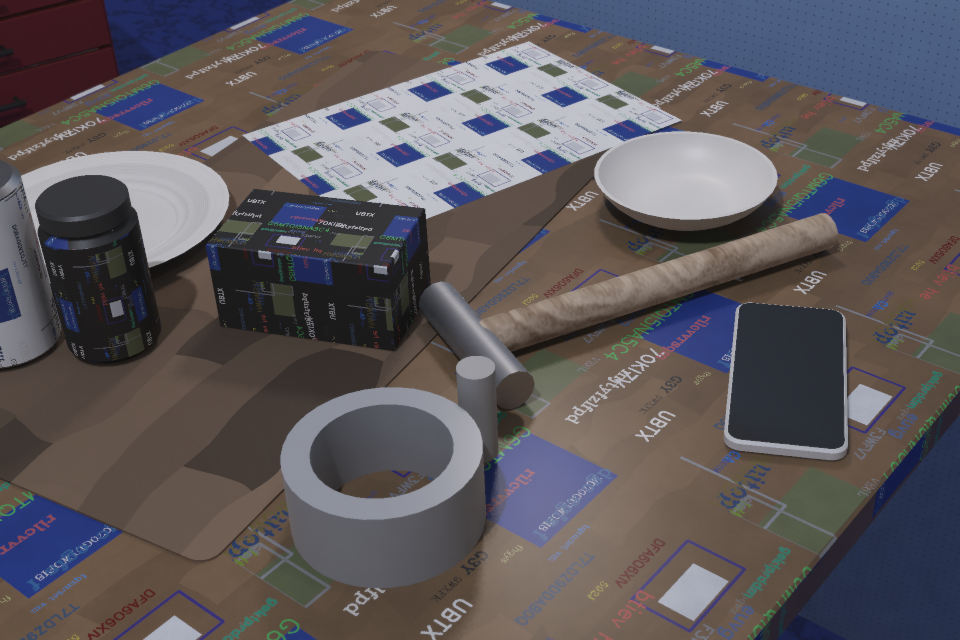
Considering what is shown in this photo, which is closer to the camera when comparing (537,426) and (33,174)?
(537,426)

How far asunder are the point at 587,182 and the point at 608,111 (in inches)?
4.77

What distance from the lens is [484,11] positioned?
1314 millimetres

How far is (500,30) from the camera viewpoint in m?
1.274

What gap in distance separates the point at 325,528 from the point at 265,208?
0.922 feet

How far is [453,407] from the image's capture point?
0.731 metres

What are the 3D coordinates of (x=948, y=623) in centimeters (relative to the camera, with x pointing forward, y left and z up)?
(152.6, -53.3, -34.6)

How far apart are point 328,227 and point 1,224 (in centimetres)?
19.8

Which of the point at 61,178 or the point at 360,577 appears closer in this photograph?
the point at 360,577

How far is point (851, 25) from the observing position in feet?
4.107

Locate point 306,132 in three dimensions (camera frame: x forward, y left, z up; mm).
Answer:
(1111, 144, 155)

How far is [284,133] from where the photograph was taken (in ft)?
3.645

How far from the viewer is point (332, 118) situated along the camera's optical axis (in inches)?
44.51

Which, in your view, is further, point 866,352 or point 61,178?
point 61,178

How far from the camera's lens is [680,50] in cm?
139.0

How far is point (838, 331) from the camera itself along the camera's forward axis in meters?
0.842

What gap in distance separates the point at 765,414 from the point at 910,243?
0.236 m
